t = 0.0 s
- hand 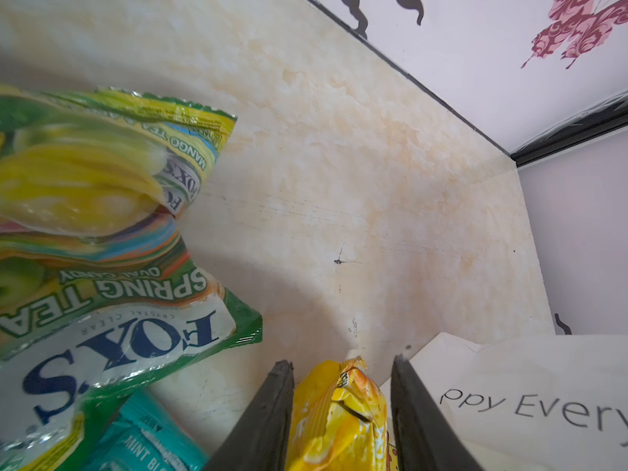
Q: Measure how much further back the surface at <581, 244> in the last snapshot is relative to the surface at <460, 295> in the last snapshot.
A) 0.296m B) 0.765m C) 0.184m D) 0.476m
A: C)
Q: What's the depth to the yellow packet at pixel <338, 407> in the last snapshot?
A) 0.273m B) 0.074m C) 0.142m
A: C)
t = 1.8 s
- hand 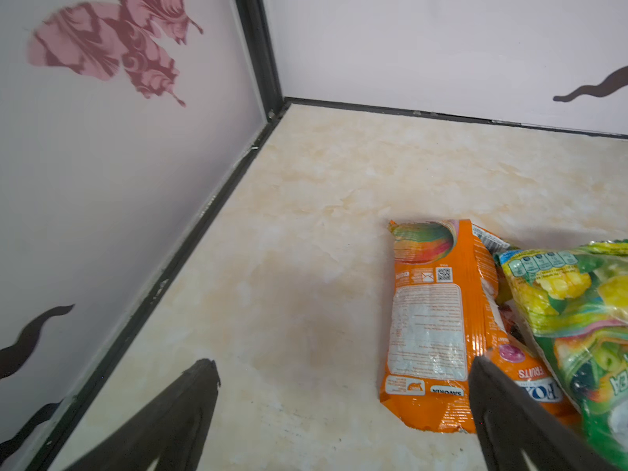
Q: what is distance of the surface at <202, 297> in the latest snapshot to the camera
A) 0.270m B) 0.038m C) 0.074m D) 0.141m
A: A)
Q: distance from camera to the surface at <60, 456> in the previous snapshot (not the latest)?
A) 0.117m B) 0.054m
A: A)
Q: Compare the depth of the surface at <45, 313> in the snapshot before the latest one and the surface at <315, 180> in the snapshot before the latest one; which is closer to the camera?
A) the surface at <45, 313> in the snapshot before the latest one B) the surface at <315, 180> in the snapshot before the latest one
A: A)
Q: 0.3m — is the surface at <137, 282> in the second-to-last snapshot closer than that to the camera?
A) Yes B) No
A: A)
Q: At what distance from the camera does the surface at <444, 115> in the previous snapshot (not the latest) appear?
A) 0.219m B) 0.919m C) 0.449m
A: C)
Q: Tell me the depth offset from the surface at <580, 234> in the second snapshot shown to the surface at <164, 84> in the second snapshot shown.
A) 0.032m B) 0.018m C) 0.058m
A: C)
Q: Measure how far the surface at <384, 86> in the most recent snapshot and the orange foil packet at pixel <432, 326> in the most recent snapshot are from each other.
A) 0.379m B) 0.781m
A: A)
